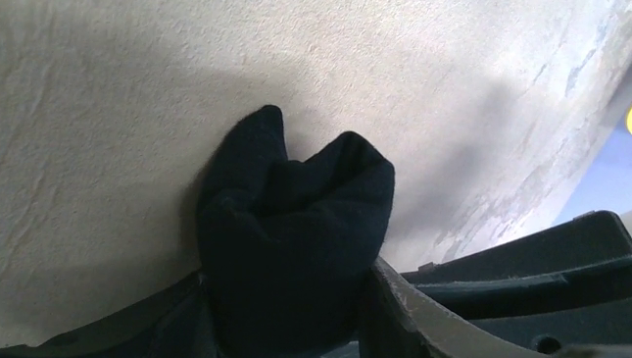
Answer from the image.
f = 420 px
Quick one: point (79, 302) nearer the lens than point (61, 128)?
No.
How far off is point (428, 243) from whoever took this picture? Roughly is fine.
29 centimeters.
Tell me how far it is between point (61, 128) and point (548, 61). Roughly is fine.
28 centimeters.
